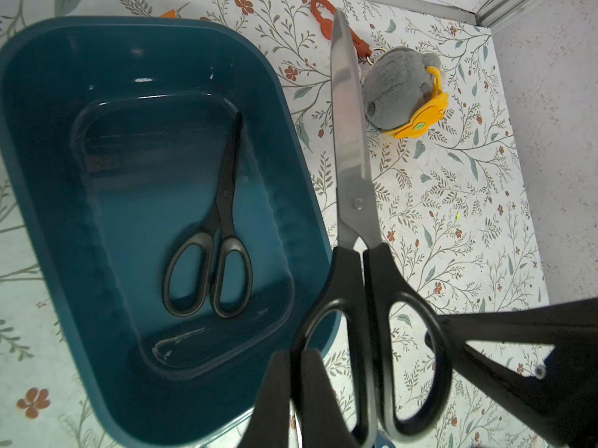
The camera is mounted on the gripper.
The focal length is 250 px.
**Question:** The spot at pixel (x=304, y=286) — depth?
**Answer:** 24.0 cm.

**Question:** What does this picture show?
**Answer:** A pair of scissors is held by a black gripper above a floral-patterned surface, beside a dark teal bin with another pair of scissors inside.

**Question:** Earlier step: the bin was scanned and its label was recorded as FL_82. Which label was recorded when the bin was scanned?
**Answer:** FL_82

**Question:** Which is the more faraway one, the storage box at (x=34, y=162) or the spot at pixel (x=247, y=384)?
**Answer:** The spot at pixel (x=247, y=384).

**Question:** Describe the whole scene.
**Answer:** A dark teal bin holding a pair of dark scissors sits on a white surface with a floral pattern. Another pair of scissors, with silver blades and black handles, is in the black gripper at the bottom right. Near the top is a small grey plush item with a yellow part and an orange-red strap.

